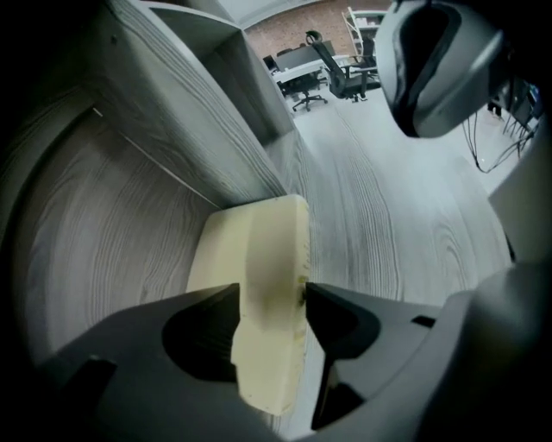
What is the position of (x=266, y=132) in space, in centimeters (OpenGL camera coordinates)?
(-2.8, 24.2, -31.5)

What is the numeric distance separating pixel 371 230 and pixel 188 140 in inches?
8.63

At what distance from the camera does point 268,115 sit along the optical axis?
273 mm

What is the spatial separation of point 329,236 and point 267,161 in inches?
4.38

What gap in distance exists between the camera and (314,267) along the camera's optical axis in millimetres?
143

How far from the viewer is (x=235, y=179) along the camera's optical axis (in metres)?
0.15

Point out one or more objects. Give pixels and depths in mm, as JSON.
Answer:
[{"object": "grey wood desk", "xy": [387, 224], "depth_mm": 125}, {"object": "pale tan book", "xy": [252, 242], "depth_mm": 141}]

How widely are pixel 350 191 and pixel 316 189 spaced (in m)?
0.05

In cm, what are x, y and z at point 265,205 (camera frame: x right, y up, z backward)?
(-1.3, 1.7, -14.8)

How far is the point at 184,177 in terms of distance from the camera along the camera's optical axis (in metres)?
0.15

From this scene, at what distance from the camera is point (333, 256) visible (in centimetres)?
13.9

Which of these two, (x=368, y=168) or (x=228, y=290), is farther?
(x=368, y=168)

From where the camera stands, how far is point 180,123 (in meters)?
0.09

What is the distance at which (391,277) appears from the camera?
102 millimetres

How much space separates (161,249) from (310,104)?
2.88 m

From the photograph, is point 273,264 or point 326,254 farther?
point 326,254

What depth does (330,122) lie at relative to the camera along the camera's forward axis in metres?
0.26

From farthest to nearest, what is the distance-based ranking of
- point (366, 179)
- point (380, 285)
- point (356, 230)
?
point (366, 179)
point (356, 230)
point (380, 285)
